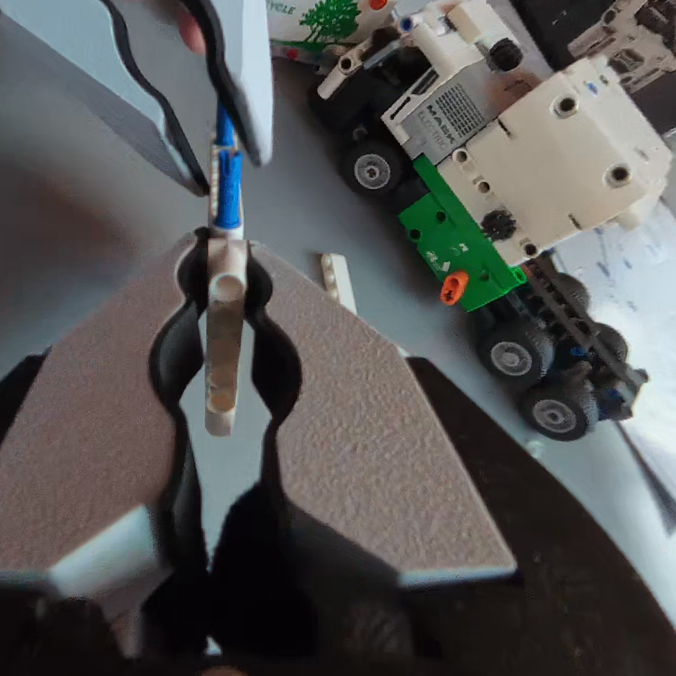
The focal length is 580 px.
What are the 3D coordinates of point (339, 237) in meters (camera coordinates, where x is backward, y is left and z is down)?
(-0.272, 0.003, -0.048)

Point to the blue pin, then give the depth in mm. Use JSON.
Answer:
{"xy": [227, 183], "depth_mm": 125}

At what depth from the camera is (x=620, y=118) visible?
9.66 inches

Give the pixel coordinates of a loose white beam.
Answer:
[336, 277]

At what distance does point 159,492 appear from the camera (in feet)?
0.23

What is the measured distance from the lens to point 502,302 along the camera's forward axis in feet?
0.99

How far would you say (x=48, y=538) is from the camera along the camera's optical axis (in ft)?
0.21

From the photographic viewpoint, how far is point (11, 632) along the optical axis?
0.181 feet

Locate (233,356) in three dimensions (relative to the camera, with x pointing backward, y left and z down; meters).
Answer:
(-0.127, 0.025, 0.004)

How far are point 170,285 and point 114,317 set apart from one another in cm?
1.4

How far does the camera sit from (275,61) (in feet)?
0.96

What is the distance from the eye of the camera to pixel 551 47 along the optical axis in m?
0.49

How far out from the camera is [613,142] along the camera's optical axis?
0.23 metres
